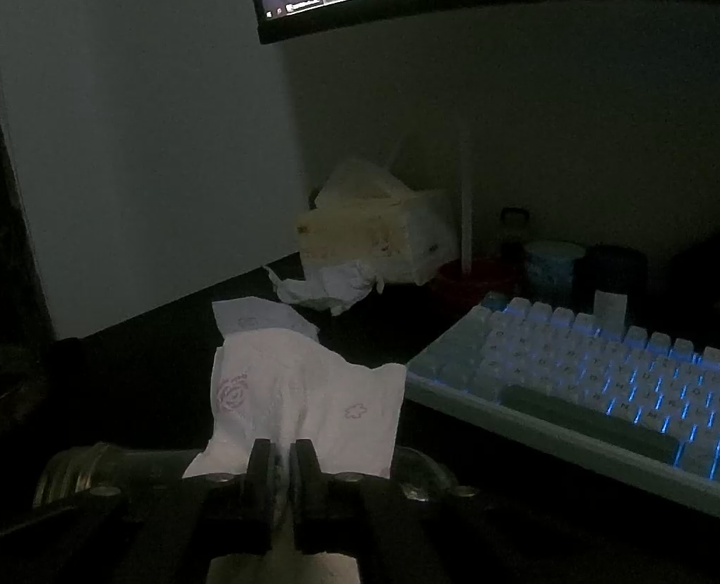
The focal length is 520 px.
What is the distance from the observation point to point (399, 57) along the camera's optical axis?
0.688 metres

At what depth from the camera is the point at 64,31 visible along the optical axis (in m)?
1.043

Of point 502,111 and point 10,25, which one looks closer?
point 502,111

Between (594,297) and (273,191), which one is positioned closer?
(594,297)

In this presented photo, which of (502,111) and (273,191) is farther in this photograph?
(273,191)

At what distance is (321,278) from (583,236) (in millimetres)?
324

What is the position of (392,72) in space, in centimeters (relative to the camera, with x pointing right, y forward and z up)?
(5.6, 70.6, 31.4)

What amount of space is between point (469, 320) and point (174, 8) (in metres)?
0.921

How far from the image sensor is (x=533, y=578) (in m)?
0.058

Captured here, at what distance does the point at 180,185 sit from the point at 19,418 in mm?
885

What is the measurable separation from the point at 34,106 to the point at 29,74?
8.8 cm

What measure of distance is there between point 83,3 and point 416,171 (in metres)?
1.004

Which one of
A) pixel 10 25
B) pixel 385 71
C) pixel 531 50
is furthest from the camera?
pixel 10 25

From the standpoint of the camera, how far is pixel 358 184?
60.1 cm

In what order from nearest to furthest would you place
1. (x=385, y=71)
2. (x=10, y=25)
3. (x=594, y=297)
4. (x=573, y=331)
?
1. (x=573, y=331)
2. (x=594, y=297)
3. (x=385, y=71)
4. (x=10, y=25)

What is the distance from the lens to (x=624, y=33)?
469 mm

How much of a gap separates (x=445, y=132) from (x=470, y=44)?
0.131 m

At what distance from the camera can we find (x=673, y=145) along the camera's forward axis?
0.480m

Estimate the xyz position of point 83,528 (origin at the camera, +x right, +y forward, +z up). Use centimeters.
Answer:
(-4.0, 6.3, -3.5)

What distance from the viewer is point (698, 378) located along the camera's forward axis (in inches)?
12.34

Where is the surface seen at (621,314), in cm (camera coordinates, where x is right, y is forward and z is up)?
(23.7, 42.8, -1.8)

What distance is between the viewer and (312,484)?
9.4 cm

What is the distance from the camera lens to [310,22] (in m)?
0.388
